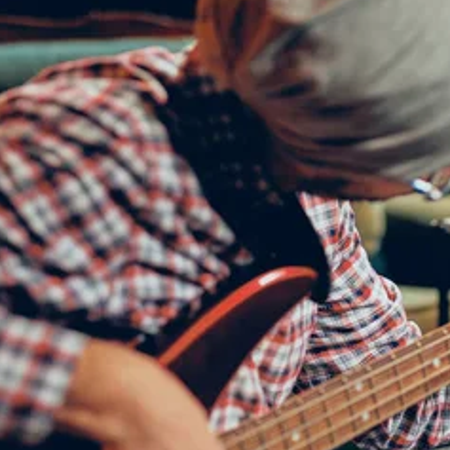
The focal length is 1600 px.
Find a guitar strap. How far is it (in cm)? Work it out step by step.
Position in the image: (240, 192)
Edge pixels: (198, 92), (316, 299)
Apparent span = sqrt((316 - 198)**2 + (299 - 92)**2) = 238 px
True span ~ 23.6 cm
Depth = focal length * true span / apparent span = 1600 * 23.6 / 238 = 158.7 cm
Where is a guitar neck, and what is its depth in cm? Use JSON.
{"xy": [433, 361], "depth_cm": 172.6}
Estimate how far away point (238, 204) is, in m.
1.597
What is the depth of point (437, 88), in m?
1.468
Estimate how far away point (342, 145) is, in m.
1.497
